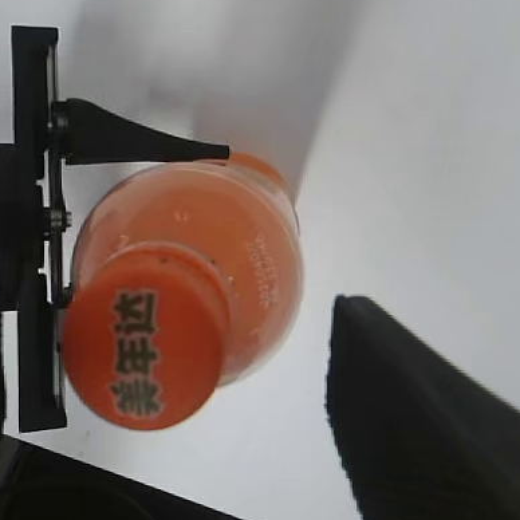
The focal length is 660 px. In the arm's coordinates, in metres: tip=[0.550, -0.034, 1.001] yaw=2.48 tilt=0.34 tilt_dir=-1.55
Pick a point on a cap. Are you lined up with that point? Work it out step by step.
Cap: at (144, 355)
Spot straight below the gripper: (168, 350)
Error right in the picture ≈ -0.002 m
Error up in the picture ≈ 0.002 m
Picture right, in the arm's axes = (cos(yaw), sin(yaw)) = (cos(2.48), sin(2.48)) = (-0.789, 0.614)
Picture up, in the arm's axes = (-sin(yaw), cos(yaw)) = (-0.614, -0.789)
Move = error right × picture right + error up × picture up = -0.002 × (-0.789, 0.614) + 0.002 × (-0.614, -0.789) = (0.000, -0.003) m
Target = tip + move = (0.550, -0.034) + (0.000, -0.003) = (0.550, -0.037) m
Distance to move = √(0.000² + (-0.003)²) = 0.003 m
Lined up (within 0.02 m)? 0.003 < 0.02, so yes
